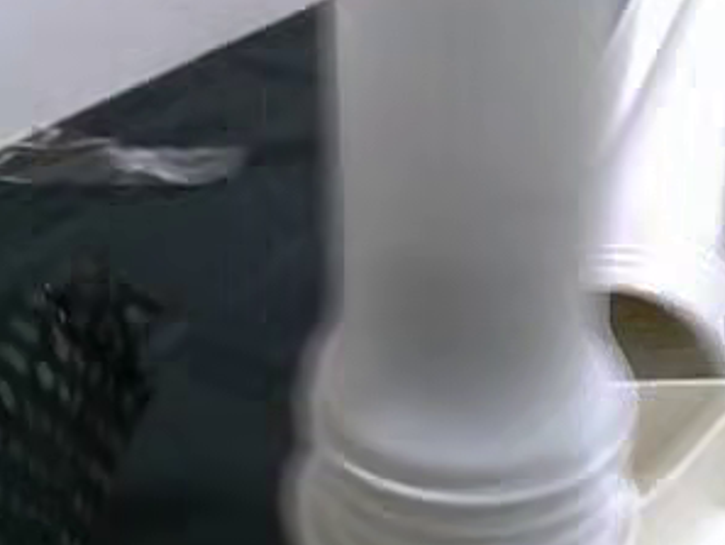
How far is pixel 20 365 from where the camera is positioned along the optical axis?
0.075 meters

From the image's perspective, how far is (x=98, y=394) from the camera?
0.085m

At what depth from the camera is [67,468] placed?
0.254 feet

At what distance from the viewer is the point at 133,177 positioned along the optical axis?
10.83 inches

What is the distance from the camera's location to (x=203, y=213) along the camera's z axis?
10.16 inches

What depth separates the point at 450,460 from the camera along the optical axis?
133mm

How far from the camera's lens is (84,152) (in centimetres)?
28.8

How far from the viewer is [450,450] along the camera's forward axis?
0.133 meters
